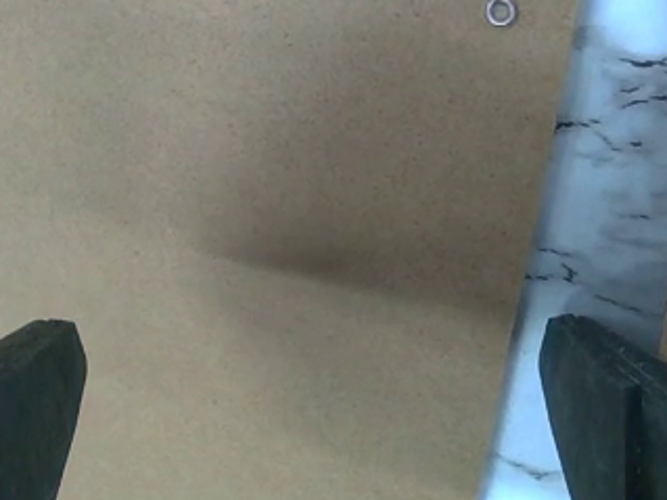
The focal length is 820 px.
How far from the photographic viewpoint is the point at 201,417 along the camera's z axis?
0.202m

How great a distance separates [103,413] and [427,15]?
0.141 m

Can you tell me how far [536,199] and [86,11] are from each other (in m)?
0.091

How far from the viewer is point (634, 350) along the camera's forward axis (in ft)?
0.396

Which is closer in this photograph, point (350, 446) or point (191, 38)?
point (191, 38)

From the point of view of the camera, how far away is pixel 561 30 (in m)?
0.125

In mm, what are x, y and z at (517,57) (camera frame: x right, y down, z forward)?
(29, -31, 130)

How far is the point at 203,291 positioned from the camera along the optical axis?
0.181m

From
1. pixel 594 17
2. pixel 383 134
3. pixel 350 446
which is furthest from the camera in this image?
pixel 350 446

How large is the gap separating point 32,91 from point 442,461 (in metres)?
0.118

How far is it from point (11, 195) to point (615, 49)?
13.7 centimetres

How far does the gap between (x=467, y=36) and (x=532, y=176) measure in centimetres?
2.6

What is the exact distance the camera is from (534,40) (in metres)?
0.127

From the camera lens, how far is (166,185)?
16.9cm

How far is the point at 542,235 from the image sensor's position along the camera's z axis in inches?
5.63

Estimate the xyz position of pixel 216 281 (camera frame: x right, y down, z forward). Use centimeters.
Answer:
(-2.5, 0.7, 17.8)

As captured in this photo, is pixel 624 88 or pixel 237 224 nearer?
pixel 624 88

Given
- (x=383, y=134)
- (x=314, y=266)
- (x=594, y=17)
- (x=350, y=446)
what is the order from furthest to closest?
(x=350, y=446) → (x=314, y=266) → (x=383, y=134) → (x=594, y=17)

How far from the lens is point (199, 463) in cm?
21.2

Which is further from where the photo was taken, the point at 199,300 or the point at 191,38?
the point at 199,300

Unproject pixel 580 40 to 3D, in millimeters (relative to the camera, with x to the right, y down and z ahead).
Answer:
(38, -32, 124)

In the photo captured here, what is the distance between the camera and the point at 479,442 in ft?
0.563
